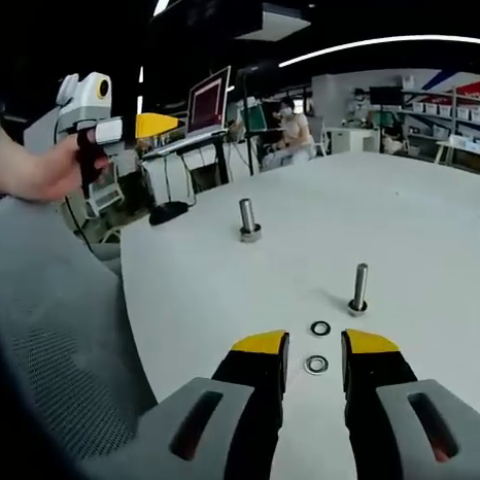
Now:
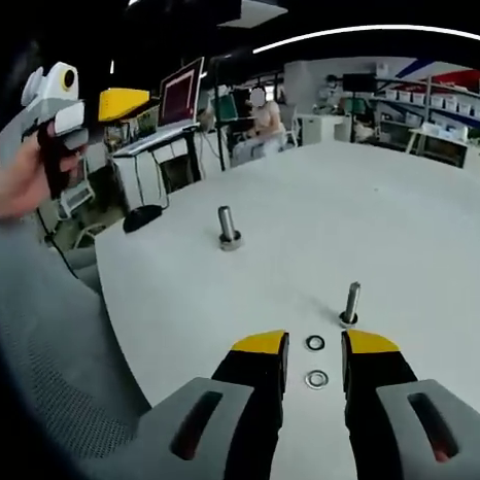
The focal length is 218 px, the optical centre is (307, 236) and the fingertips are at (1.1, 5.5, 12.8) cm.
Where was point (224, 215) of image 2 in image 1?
[244, 208]
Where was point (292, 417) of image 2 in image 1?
[293, 414]
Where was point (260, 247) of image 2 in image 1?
[278, 242]
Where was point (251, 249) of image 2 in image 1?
[269, 243]
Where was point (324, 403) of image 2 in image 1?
[322, 391]
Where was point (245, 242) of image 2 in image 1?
[264, 236]
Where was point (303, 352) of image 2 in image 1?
[306, 338]
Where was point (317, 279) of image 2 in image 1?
[330, 270]
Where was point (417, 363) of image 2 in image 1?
[419, 361]
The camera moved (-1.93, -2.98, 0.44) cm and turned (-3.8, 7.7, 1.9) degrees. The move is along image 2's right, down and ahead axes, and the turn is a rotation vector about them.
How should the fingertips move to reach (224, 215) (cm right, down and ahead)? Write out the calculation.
In image 1: (244, 208)
Lens distortion: small
Without the rotation = (244, 208) rotated by (3.8, -7.7, -1.9) degrees = (209, 194)
Shift in y = 194 - 215 = -21 px
Pixels from centre = 194 - 236 = -42 px
Depth = (focal length * move down - pixels from centre * move ahead) / shift = (218 * (-2.98) - (-42) * 0.44) / (-21) = (-649.64 - (-18.48)) / (-21) = -631.16 / (-21) = 30.1 cm
Right of the camera: about -12.3 cm
Down from the camera: about -3.0 cm
From the fingertips = (right, down, depth) - fingertips = (-12.3, -3.0, 30.1) - (1.1, 5.5, 12.8) = (-13.4, -8.5, 17.3) cm
If I closed now, would that point be between the fingertips? no
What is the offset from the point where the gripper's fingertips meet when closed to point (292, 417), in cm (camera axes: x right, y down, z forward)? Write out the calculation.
In image 1: (293, 414)
Lens distortion: too large to triangulate
Depth by eye: about 13.3 cm
Right of the camera: about -1.3 cm
Down from the camera: about 15.0 cm
From the fingertips = (right, down, depth) - fingertips = (-1.3, 15.0, 13.3) - (1.1, 5.5, 12.8) = (-2.4, 9.5, 0.5) cm
If I closed now, would that point be between the fingertips? no
